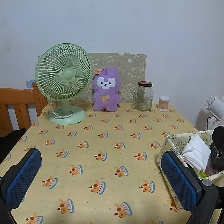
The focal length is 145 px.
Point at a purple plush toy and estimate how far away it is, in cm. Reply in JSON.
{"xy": [106, 93], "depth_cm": 68.4}
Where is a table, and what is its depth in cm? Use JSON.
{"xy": [98, 155], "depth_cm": 40.7}
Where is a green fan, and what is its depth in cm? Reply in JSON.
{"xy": [63, 82], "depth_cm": 48.3}
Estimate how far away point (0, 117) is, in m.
0.81
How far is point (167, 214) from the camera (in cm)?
21.0
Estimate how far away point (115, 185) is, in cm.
30.0
